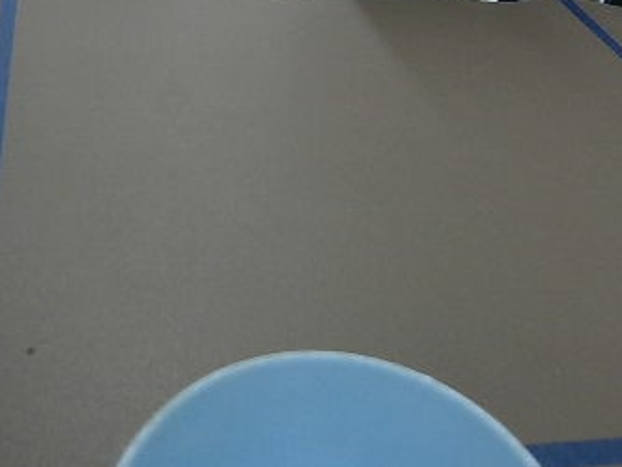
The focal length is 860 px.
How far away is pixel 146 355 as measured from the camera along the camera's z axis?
11.43 inches

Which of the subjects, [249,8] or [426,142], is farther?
[249,8]

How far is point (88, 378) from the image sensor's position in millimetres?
278

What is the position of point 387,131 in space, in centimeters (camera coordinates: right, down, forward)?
(3.9, -5.3, 44.9)

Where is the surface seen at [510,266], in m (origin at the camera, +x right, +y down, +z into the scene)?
(0.083, 0.013, 0.370)

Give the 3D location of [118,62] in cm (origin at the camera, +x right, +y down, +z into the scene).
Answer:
(-10.6, -9.4, 46.2)

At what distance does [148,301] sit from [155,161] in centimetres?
9.6

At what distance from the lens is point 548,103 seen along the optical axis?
508 millimetres

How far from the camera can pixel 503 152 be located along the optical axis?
450 millimetres

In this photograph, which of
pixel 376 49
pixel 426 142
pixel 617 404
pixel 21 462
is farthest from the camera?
pixel 376 49

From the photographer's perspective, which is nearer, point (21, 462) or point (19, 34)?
point (21, 462)

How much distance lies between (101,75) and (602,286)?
26.5 cm

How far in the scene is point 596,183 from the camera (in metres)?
0.440

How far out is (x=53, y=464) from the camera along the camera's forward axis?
0.821ft

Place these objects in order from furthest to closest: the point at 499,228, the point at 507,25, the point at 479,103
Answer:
1. the point at 507,25
2. the point at 479,103
3. the point at 499,228

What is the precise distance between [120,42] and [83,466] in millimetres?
296

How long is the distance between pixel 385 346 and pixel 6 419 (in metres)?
0.132

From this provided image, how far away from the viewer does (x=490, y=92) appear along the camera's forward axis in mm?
507

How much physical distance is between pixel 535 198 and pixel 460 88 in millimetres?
112

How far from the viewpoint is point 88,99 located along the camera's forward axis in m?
0.424

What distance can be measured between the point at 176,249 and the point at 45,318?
6.3 centimetres

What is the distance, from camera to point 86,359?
0.285 m

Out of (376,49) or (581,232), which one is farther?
(376,49)
